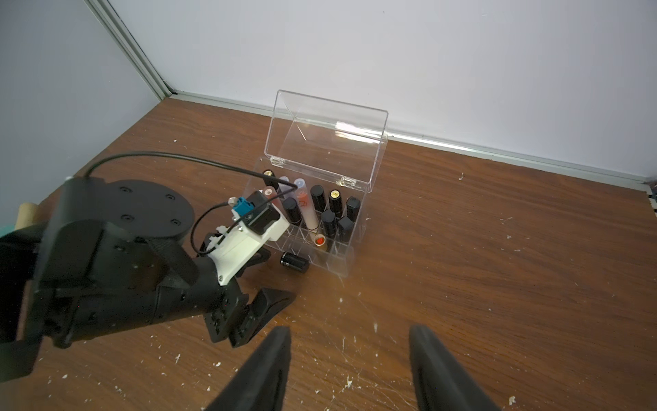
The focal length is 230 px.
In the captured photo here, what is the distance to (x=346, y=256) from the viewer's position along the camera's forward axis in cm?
35.4

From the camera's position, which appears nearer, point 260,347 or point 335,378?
point 260,347

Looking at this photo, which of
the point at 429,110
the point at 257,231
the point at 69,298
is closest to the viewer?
the point at 69,298

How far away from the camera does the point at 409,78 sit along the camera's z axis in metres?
0.425

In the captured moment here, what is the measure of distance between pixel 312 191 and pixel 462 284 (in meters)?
0.259

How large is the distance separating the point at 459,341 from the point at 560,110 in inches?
14.67

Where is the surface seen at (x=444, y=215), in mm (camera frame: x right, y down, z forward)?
(189, 16, 411)

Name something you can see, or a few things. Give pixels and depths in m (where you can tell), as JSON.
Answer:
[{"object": "lipsticks", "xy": [328, 213], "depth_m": 0.338}, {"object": "organizer", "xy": [359, 185]}]

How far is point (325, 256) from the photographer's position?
348 millimetres

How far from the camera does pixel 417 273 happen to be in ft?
1.167

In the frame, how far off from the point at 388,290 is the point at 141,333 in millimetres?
366

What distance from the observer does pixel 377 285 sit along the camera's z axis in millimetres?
349

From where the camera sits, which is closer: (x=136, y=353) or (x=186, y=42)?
(x=136, y=353)

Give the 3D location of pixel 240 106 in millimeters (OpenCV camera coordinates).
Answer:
(-271, -255, 628)

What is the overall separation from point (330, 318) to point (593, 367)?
331 millimetres

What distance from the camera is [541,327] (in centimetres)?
30.7

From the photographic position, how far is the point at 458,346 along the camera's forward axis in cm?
30.0

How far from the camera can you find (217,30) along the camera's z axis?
19.01 inches
